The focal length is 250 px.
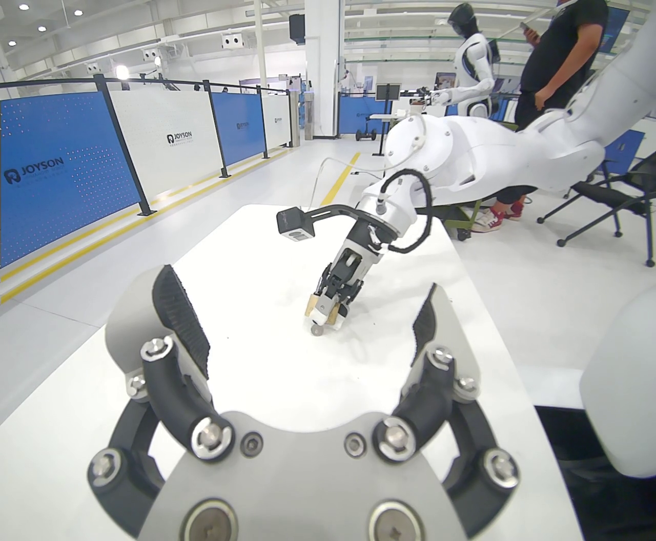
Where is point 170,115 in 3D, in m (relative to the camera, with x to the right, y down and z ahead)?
(-1.445, -1.643, 2.445)

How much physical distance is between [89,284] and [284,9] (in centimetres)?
577.4

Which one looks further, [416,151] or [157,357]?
[416,151]

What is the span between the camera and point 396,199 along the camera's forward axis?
286mm

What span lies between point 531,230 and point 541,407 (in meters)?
2.215

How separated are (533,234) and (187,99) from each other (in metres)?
3.684

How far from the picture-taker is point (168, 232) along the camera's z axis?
6.751ft

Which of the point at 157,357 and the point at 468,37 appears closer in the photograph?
the point at 157,357

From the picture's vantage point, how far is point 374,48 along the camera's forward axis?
4.502 meters

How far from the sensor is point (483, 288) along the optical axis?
143.5cm

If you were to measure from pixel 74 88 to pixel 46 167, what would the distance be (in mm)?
704

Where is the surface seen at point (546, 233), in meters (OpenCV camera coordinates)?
(2.032, -0.341, 1.998)

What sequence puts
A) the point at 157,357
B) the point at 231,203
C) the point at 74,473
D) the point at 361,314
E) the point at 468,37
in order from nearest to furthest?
the point at 157,357 < the point at 74,473 < the point at 361,314 < the point at 468,37 < the point at 231,203

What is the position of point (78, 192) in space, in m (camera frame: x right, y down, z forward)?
(-1.747, -0.608, 1.740)

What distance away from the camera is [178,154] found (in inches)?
103.54

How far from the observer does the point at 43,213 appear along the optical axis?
1537 millimetres

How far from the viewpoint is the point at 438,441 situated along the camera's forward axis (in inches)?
9.24

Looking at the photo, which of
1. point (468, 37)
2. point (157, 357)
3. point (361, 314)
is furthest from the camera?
point (468, 37)

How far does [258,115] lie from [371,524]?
480.6 centimetres

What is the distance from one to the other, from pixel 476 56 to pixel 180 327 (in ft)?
8.716

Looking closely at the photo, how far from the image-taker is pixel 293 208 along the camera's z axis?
32.5 centimetres

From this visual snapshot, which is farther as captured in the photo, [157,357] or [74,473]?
[74,473]

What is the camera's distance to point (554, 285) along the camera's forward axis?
1.439 m
